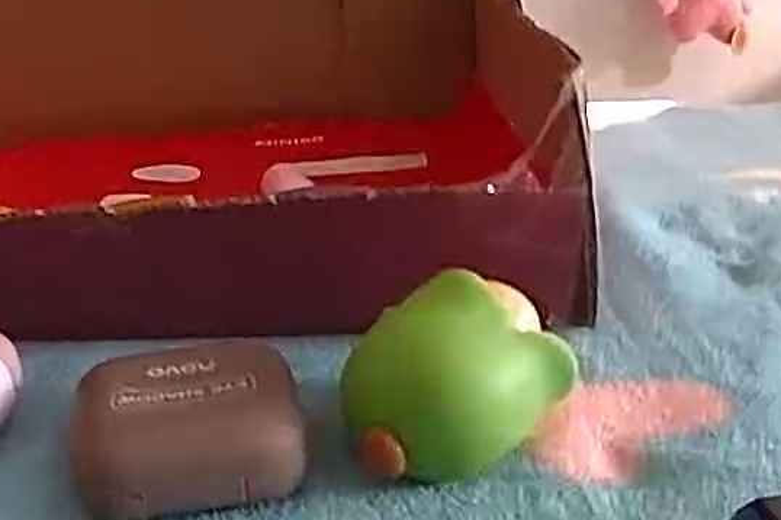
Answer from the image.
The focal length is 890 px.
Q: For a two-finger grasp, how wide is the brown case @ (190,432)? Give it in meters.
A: 0.047 meters
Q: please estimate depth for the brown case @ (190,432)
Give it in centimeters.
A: 16.4 centimeters
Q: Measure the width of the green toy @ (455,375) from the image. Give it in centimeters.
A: 4.6 centimeters
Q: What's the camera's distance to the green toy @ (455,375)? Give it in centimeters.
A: 16.6 centimeters
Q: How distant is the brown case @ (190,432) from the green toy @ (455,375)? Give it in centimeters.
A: 5.1 centimeters
